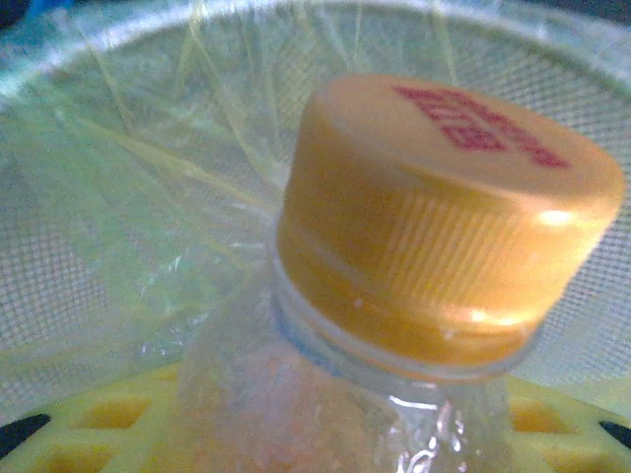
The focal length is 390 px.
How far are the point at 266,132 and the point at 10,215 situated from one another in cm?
10.0

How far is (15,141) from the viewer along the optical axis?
0.107 meters

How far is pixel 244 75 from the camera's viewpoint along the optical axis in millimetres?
143

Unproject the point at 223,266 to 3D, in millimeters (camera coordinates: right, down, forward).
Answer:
(-63, 21, 263)

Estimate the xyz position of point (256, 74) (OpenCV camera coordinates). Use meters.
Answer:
(-0.022, -0.061, 0.144)

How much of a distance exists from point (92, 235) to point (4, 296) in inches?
1.46

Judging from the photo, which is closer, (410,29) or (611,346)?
(410,29)

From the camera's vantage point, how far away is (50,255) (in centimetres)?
13.6

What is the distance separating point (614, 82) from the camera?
12.0cm

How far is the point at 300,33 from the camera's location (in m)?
0.134

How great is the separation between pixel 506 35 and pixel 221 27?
0.095m

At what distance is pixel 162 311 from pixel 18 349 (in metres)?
0.097

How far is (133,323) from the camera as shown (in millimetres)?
200

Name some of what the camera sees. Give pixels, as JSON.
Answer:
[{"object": "bottle", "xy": [434, 246]}]

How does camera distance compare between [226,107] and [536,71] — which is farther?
[226,107]

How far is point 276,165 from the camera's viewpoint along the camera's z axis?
0.636 ft

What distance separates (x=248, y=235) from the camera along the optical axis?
0.248 meters

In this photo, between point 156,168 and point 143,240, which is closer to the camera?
point 156,168
